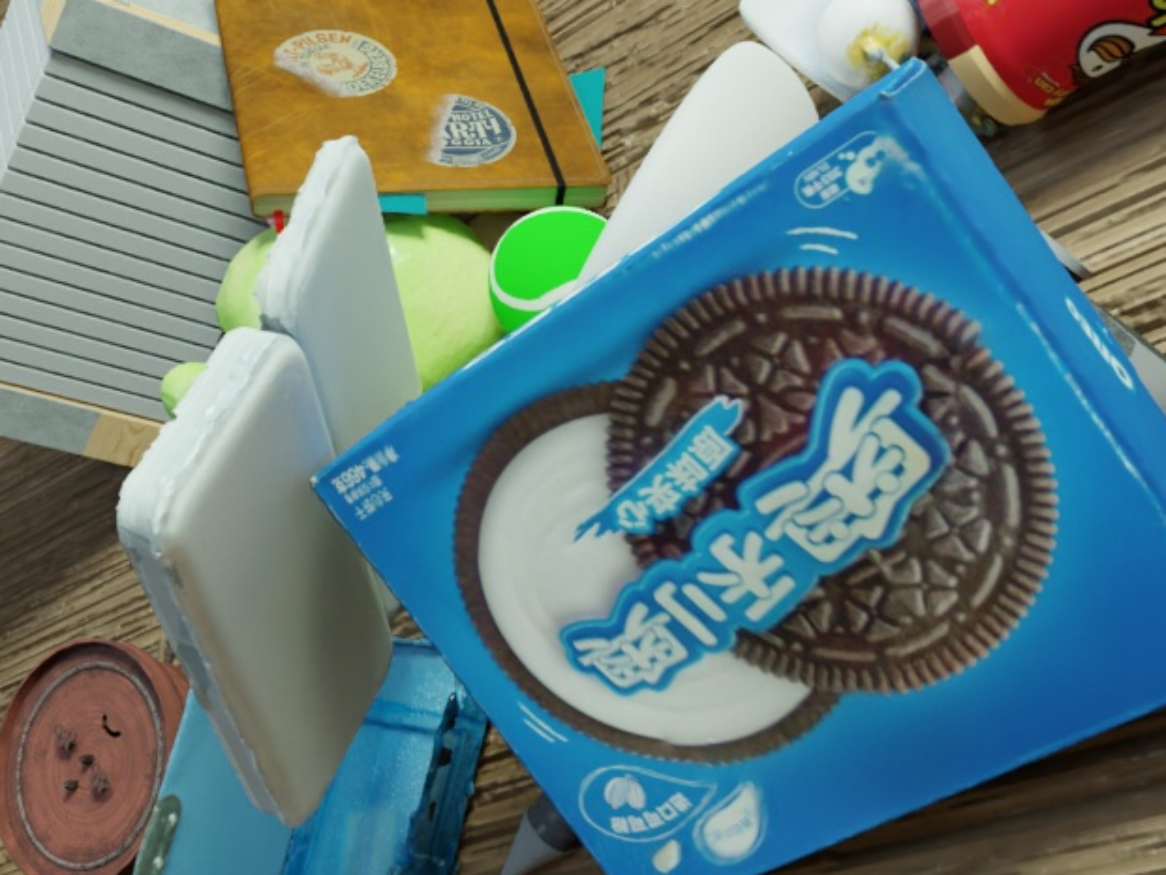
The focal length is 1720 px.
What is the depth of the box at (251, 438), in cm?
63.4
